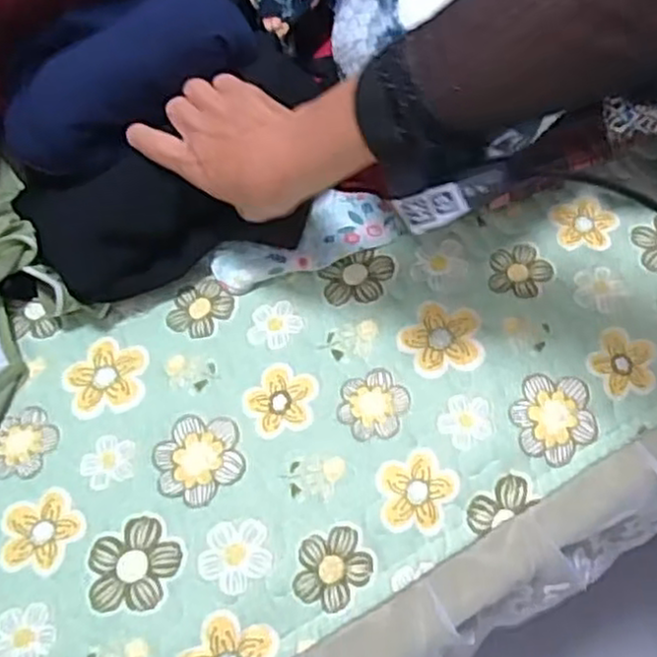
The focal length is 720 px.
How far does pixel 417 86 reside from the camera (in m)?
0.315

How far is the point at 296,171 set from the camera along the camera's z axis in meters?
0.396

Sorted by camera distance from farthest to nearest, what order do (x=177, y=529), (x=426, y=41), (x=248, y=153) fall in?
(x=177, y=529), (x=248, y=153), (x=426, y=41)

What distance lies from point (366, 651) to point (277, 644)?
5.1 centimetres

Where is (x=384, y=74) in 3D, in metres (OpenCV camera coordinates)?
(0.027, -0.121, 0.327)

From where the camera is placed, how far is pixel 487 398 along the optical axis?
469 mm

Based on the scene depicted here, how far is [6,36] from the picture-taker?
0.485 m

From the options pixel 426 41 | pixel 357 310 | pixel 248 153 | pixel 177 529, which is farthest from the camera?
pixel 357 310

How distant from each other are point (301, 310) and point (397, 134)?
20.4 cm

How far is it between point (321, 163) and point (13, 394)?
27.4 centimetres

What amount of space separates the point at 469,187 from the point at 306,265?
0.613 ft

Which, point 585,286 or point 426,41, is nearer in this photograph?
point 426,41

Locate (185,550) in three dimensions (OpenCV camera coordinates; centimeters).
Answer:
(-8.2, 12.7, 45.4)

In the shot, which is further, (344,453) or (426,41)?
(344,453)

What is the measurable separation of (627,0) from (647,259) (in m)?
0.291

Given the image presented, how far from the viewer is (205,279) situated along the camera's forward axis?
531 millimetres

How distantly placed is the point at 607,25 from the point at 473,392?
269mm

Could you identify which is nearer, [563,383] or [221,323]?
[563,383]

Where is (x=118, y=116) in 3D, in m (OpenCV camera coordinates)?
(-0.139, -0.143, 0.479)

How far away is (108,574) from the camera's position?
0.454m

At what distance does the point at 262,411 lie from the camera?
19.01 inches

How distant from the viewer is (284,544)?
17.65 inches

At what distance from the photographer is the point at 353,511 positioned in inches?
17.80
